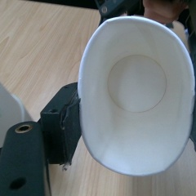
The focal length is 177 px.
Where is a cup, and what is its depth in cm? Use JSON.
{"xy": [135, 82], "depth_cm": 13.0}
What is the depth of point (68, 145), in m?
0.08
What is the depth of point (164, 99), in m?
0.12
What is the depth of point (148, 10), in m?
0.18
